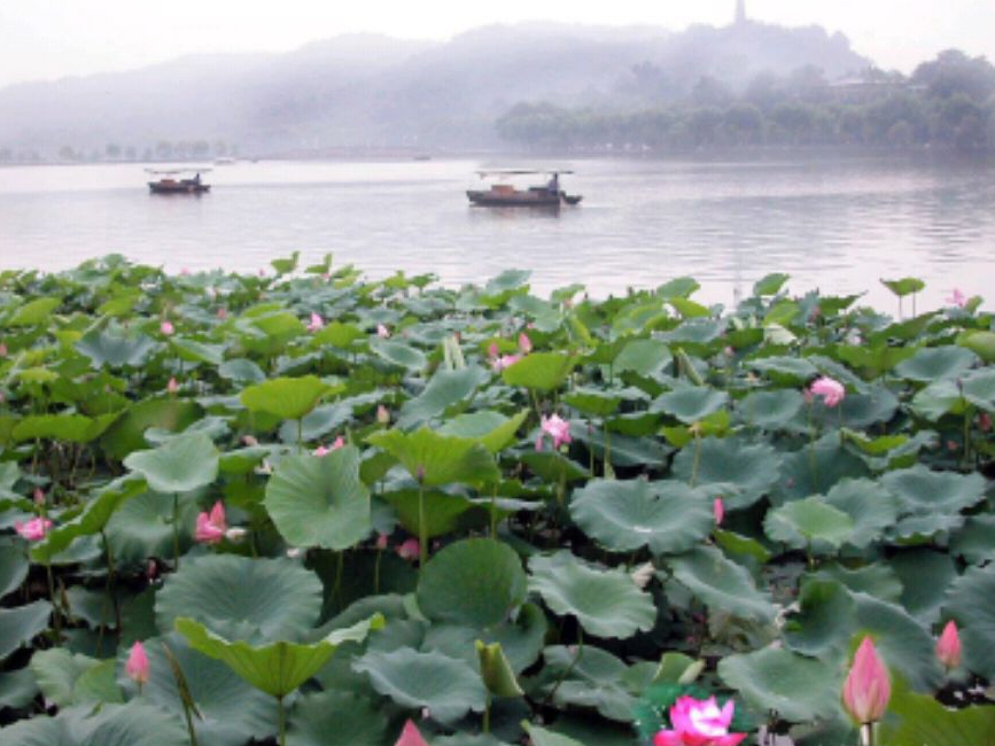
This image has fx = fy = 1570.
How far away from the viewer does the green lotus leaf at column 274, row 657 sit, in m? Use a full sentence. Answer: The green lotus leaf at column 274, row 657 is at a depth of 3.171 m.
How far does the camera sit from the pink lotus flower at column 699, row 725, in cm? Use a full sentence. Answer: The pink lotus flower at column 699, row 725 appears at a camera distance of 309.6 cm.
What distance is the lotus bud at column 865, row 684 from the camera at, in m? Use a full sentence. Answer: The distance between the lens and the lotus bud at column 865, row 684 is 2.907 m.
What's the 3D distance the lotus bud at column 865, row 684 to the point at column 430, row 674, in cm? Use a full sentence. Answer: A string stretched from the lotus bud at column 865, row 684 to the point at column 430, row 674 would measure 106.6 cm.
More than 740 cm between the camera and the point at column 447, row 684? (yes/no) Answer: No
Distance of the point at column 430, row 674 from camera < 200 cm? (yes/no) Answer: No
